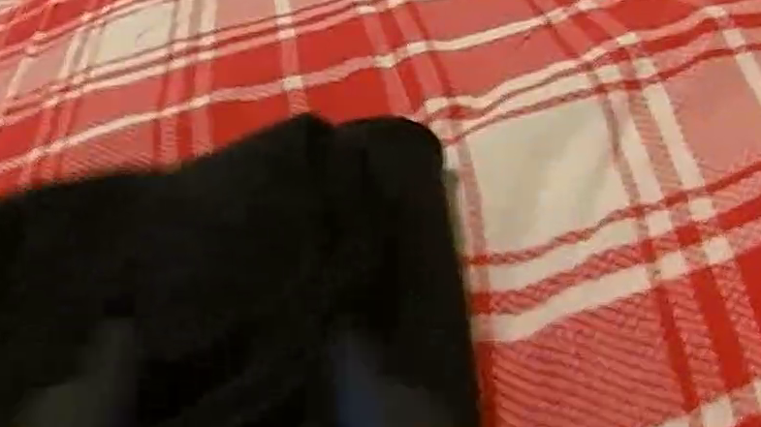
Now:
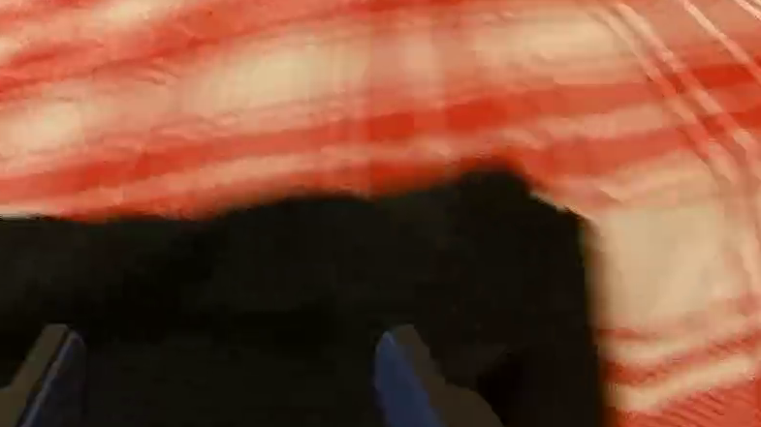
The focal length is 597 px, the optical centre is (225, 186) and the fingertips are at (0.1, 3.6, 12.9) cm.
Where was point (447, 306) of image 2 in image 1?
[294, 252]
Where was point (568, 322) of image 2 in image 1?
[432, 256]
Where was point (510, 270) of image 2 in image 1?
[357, 202]
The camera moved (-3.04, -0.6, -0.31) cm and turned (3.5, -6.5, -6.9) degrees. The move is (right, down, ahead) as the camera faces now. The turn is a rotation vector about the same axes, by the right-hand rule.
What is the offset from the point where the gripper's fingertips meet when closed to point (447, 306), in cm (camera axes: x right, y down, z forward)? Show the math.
Same point in image 1: (294, 252)
Lens distortion: too large to triangulate
Depth ≈ 17.1 cm
Right of the camera ≈ 6.8 cm
Down from the camera ≈ 3.7 cm
From the fingertips = (right, down, depth) - fingertips = (6.8, 3.7, 17.1) - (0.1, 3.6, 12.9) = (6.7, 0.1, 4.2) cm
If I closed now, would that point be between the fingertips? no
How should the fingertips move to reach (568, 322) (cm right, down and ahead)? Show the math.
Same point in image 1: (432, 256)
Lens distortion: too large to triangulate
Depth ≈ 15.2 cm
Right of the camera ≈ 10.1 cm
Down from the camera ≈ 4.0 cm
From the fingertips = (right, down, depth) - fingertips = (10.1, 4.0, 15.2) - (0.1, 3.6, 12.9) = (10.0, 0.4, 2.3) cm
If I closed now, would that point be between the fingertips? no
